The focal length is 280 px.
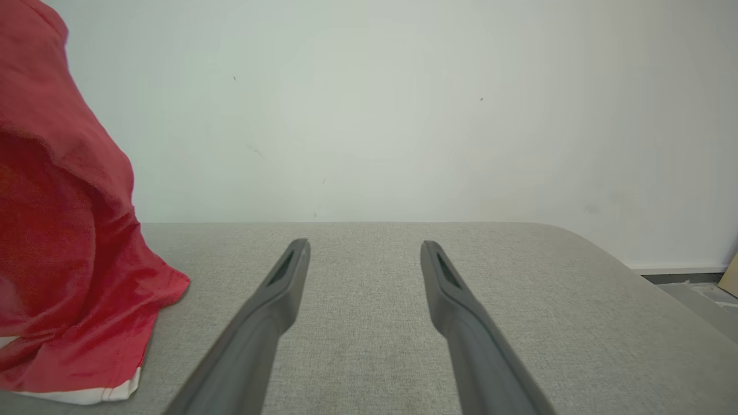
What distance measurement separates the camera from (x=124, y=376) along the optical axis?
189 millimetres

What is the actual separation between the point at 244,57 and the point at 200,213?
0.400m

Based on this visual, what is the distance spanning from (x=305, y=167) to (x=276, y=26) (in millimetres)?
295

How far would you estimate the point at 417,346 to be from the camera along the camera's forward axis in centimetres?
22.6

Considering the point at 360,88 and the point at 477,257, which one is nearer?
the point at 477,257

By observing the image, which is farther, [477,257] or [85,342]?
[477,257]

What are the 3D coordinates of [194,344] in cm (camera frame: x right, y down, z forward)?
(-13.8, 11.1, 22.4)

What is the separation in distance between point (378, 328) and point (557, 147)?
2.086 feet

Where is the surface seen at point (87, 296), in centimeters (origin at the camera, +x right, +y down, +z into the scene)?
(-21.7, 7.0, 21.4)

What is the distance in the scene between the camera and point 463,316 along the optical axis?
0.072 metres

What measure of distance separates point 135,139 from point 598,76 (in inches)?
41.35

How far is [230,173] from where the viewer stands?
2.260 ft

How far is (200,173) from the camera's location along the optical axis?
690 mm

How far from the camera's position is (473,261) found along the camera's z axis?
13.54 inches

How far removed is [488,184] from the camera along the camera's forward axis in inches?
26.96

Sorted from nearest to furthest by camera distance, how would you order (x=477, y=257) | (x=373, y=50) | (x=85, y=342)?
1. (x=85, y=342)
2. (x=477, y=257)
3. (x=373, y=50)

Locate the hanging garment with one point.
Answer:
(63, 230)

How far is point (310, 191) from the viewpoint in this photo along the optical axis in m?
0.706
